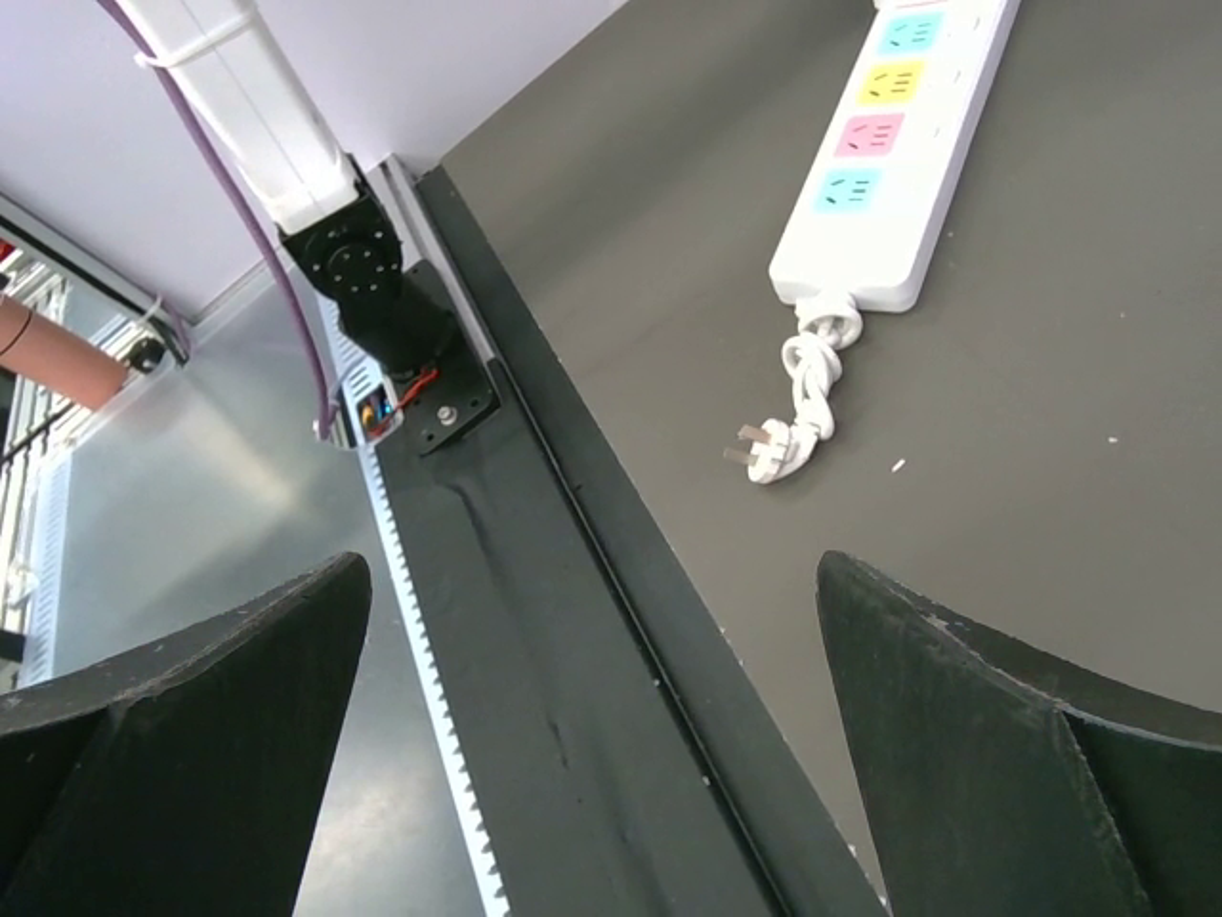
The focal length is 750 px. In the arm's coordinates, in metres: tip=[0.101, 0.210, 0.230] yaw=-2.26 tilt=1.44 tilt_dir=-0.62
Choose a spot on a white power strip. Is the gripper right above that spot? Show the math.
White power strip: pixel (863, 230)
Where the gripper would land: (831, 754)
Error right in the image ≈ 0.065 m
Error up in the image ≈ 0.254 m
Image right, in the arm's axes = (cos(yaw), sin(yaw)) = (cos(-2.26), sin(-2.26)) = (-0.636, -0.772)
Image up, in the arm's axes = (-sin(yaw), cos(yaw)) = (0.772, -0.636)
Move = error right × image right + error up × image up = 0.065 × (-0.636, -0.772) + 0.254 × (0.772, -0.636) = (0.155, -0.212) m
Goal = tip + move = (0.101, 0.210) + (0.155, -0.212) = (0.256, -0.002) m
Distance to move = √(0.155² + (-0.212)²) = 0.263 m
Lined up (within 0.02 m)? 0.263 ≥ 0.02, so no
